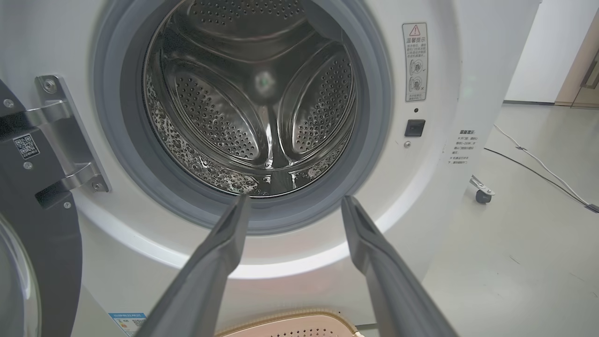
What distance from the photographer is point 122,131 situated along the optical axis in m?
0.249

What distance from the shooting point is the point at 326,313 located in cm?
40.1

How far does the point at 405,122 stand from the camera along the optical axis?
10.16 inches

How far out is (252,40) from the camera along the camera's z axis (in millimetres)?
493

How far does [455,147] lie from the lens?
26.3cm

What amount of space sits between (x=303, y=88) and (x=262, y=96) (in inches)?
4.07

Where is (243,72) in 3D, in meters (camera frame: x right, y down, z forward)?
(-0.134, -0.253, 0.529)

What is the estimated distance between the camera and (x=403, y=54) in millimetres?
225

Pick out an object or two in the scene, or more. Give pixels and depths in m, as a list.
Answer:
- machine [295, 204]: 0.318 m

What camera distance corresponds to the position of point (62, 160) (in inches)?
9.06

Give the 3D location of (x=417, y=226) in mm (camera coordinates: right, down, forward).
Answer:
(169, 66, 330)

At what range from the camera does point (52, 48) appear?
7.68 inches

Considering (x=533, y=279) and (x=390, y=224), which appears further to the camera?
(x=533, y=279)

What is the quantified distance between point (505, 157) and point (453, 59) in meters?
1.569

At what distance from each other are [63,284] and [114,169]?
13.2 centimetres

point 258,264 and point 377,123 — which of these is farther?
point 258,264

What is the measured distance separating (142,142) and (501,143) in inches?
80.18

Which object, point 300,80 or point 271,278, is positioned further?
point 300,80
